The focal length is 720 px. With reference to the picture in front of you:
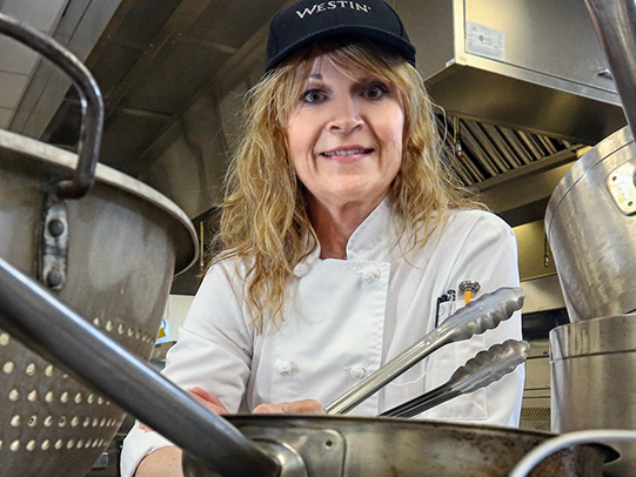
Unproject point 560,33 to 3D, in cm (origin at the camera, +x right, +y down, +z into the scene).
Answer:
(66, -56, 195)

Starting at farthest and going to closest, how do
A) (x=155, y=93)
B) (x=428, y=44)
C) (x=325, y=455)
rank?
(x=155, y=93)
(x=428, y=44)
(x=325, y=455)

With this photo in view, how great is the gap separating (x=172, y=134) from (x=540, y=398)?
1814mm

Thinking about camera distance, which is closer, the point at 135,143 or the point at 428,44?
the point at 428,44

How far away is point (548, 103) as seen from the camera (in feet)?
6.36

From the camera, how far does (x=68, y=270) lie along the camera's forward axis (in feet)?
1.02

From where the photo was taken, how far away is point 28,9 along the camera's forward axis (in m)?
2.52

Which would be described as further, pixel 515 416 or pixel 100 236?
pixel 515 416

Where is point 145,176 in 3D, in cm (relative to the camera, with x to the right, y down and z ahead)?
(-81, -29, 341)

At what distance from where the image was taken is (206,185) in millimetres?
2880

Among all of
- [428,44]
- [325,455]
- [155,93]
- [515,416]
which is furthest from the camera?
[155,93]

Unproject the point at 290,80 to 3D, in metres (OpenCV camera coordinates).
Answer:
(-0.03, -0.21, 0.95)

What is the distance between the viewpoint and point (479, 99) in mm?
1908

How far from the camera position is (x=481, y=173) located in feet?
8.05

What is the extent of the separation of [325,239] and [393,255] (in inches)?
4.2

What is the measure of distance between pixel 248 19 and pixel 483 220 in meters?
1.57

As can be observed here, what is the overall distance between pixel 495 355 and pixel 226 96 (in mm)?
2296

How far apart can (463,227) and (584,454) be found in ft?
2.20

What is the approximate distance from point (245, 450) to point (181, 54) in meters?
2.41

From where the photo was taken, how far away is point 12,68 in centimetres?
286

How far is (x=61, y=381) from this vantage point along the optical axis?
12.6 inches

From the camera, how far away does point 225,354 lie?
35.4 inches

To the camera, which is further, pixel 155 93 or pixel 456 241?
pixel 155 93
